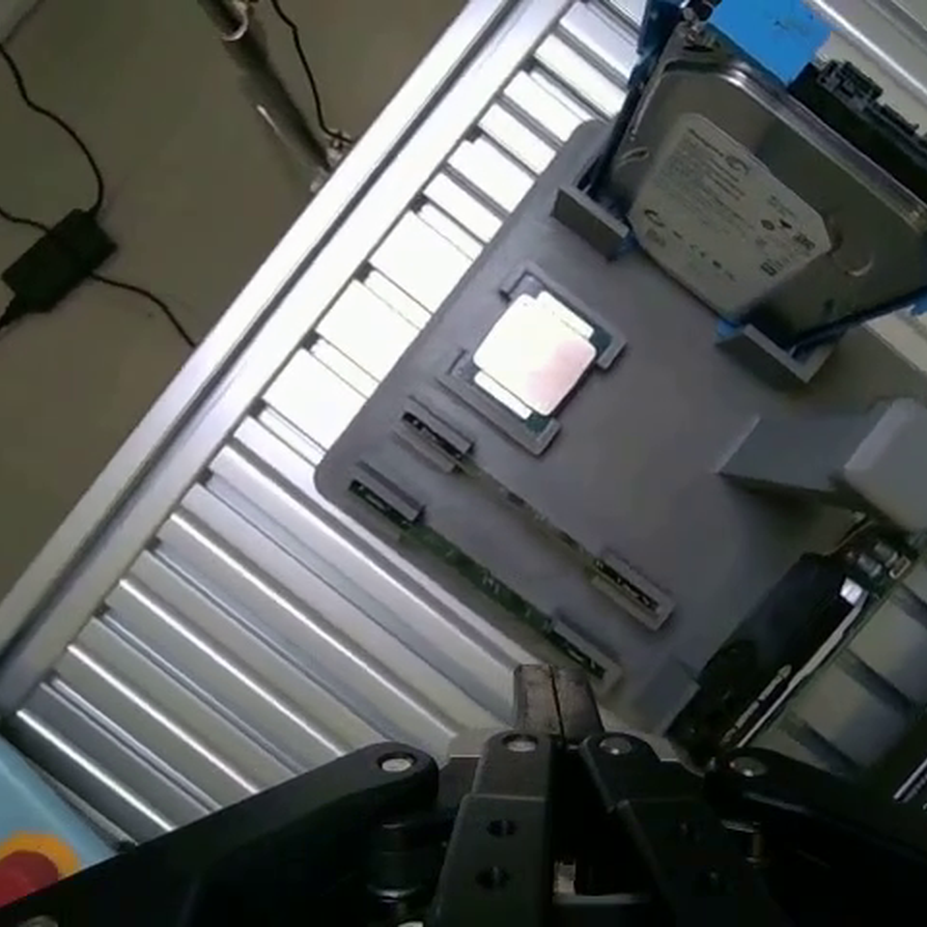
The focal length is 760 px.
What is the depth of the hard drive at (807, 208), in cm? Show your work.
Physical size ≈ 9.8 cm
Endpoints: (649, 79), (911, 293)
Apparent size = √((911 − 649)² + (293 − 79)²) = 338 px
Distance from the camera = focal length × physical size ÷ apparent size = 760 × 9.8 ÷ 338 = 22.0 cm
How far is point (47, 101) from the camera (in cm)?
118.2
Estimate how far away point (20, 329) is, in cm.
119.3
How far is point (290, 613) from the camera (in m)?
0.354
